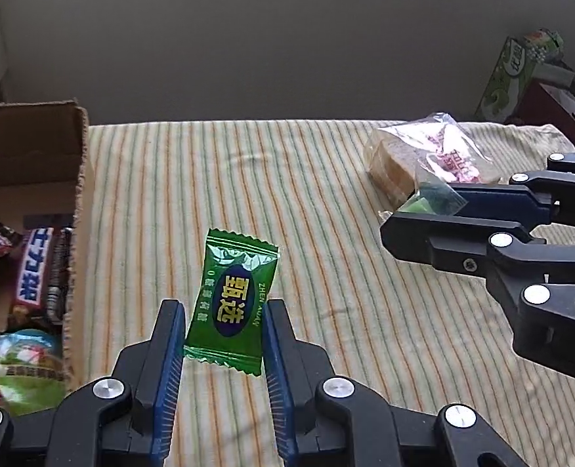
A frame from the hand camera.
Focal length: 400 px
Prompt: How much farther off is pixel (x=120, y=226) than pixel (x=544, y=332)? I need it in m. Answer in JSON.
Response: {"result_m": 0.169}

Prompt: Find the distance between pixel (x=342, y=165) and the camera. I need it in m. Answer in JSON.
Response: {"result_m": 0.329}

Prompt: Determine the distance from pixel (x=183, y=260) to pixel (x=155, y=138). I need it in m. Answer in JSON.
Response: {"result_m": 0.122}

